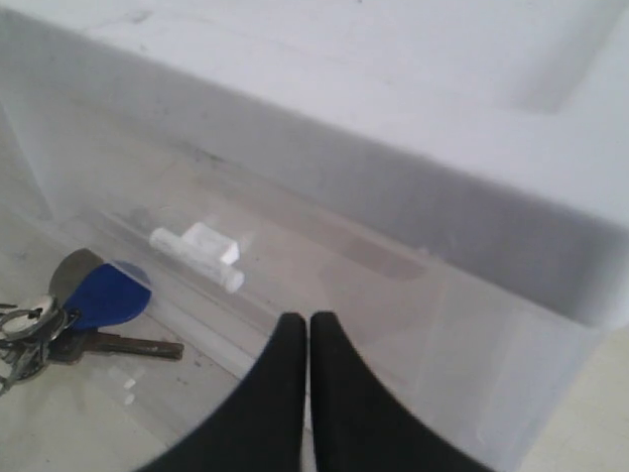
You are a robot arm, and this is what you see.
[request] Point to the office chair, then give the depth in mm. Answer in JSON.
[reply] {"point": null, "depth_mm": null}
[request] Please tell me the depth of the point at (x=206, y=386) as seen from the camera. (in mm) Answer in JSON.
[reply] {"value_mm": 305}
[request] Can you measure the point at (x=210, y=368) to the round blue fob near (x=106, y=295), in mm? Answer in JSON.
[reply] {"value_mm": 99}
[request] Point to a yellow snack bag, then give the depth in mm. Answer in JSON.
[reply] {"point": null, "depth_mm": null}
